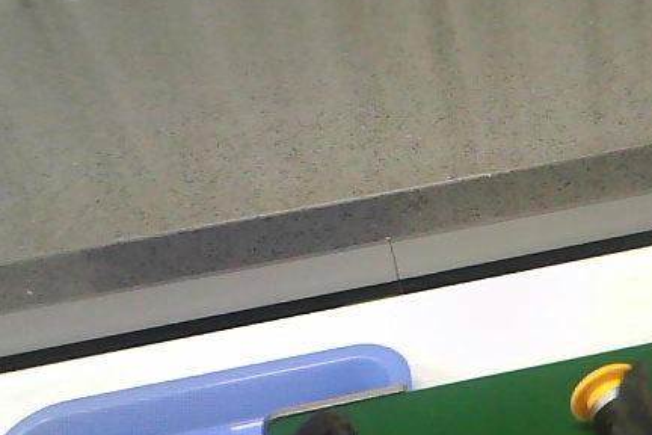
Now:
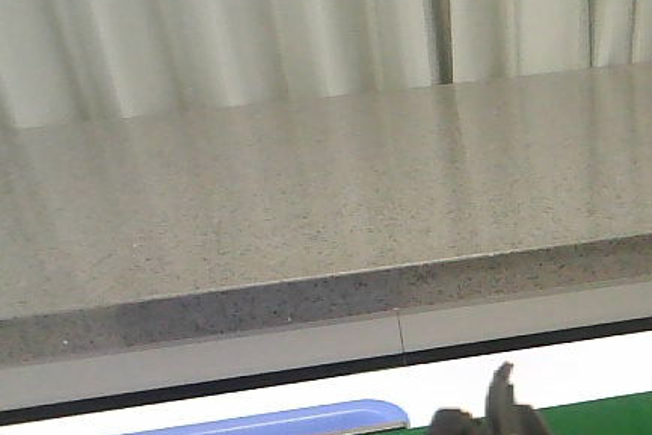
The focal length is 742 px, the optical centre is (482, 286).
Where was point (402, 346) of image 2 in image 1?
[396, 273]
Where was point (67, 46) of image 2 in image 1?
out of view
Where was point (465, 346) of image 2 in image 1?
[465, 270]
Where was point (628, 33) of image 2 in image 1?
out of view
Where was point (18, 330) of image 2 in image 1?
out of view
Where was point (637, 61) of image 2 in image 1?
out of view
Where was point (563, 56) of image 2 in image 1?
out of view
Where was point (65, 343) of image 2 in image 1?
[29, 293]
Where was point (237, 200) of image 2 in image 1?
[202, 108]
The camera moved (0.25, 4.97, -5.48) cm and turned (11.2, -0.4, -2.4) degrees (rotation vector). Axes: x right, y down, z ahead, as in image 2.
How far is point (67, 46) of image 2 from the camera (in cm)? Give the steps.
In image 1: out of view, so can't triangulate
Depth by eye: about 102.3 cm
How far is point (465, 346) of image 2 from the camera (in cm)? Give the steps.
In image 1: (465, 270)
Lens distortion: small
With the camera's turn undone = (465, 270) rotated by (-11.2, 0.4, 2.4) degrees = (468, 416)
Shift in y = 416 - 346 = 70 px
Pixels from centre = 416 - 286 = 130 px
Depth = (focal length * move down - pixels from centre * move ahead) / shift = (742 * 4.97 - 130 * (-5.48)) / 70 = (3687.74 - (-712.4)) / 70 = 4400.14 / 70 = 62.9 cm
